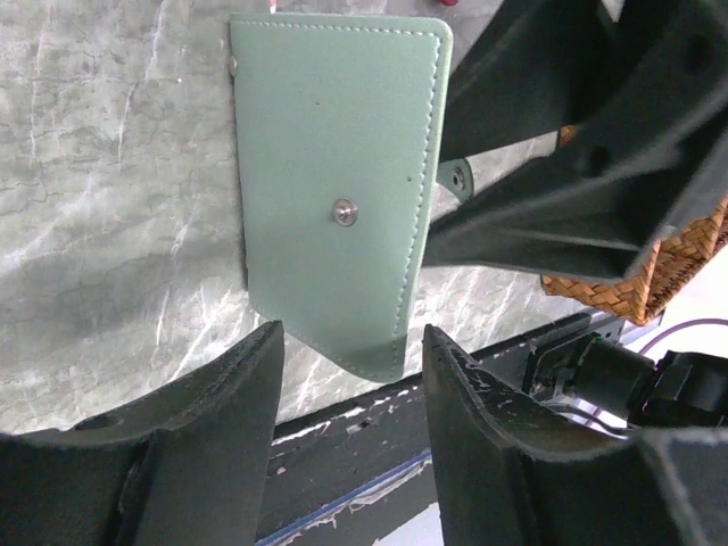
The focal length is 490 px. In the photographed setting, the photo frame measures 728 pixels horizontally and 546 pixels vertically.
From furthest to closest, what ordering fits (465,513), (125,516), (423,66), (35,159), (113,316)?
(113,316) → (35,159) → (423,66) → (465,513) → (125,516)

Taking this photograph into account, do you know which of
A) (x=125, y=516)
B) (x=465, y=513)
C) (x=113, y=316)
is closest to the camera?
(x=125, y=516)

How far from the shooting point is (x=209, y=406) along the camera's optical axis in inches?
3.28

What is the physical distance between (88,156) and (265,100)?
5.7 cm

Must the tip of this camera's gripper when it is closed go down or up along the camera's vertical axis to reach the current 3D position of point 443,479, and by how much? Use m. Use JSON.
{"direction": "down", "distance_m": 0.025}

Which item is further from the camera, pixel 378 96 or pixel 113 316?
pixel 113 316

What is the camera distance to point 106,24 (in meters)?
0.142

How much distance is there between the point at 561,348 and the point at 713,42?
375 mm

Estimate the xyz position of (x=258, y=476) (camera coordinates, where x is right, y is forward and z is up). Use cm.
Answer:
(-2.5, 11.5, -4.8)

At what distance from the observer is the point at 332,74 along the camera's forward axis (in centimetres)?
13.9

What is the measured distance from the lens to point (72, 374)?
16.7 cm

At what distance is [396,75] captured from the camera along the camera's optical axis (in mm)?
125

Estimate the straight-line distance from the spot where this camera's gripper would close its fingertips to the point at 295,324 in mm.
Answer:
42

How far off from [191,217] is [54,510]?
5.56 inches

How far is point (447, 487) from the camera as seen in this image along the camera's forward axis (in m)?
0.097

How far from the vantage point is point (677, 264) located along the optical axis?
0.418 metres

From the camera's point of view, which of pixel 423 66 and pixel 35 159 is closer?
pixel 423 66

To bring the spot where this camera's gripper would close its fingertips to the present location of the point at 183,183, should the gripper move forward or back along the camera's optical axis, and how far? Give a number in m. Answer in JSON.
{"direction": "forward", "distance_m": 0.023}

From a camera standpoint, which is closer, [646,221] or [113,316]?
[646,221]

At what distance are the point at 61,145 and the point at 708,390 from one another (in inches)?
17.62

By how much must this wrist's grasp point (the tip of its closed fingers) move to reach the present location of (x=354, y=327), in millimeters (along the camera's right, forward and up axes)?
(0, 12, 1)

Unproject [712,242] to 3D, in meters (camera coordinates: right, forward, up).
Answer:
(0.301, 0.414, 0.026)

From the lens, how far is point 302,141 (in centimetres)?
15.4

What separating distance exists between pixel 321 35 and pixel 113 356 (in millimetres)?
129

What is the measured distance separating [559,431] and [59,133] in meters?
0.151

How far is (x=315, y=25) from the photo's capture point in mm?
138

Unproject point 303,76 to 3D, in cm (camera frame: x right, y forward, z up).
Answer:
(-1.8, 14.7, 5.8)
